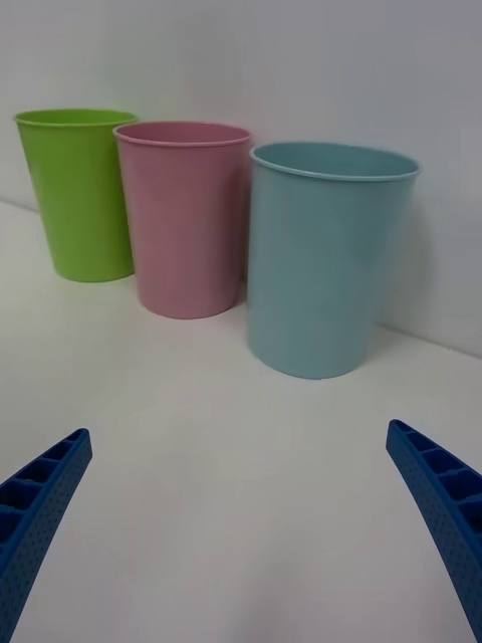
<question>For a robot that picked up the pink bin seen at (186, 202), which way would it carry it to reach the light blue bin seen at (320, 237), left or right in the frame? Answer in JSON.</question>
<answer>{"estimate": "right"}</answer>
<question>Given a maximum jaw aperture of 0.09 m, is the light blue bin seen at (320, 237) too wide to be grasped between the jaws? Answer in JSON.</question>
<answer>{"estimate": true}</answer>
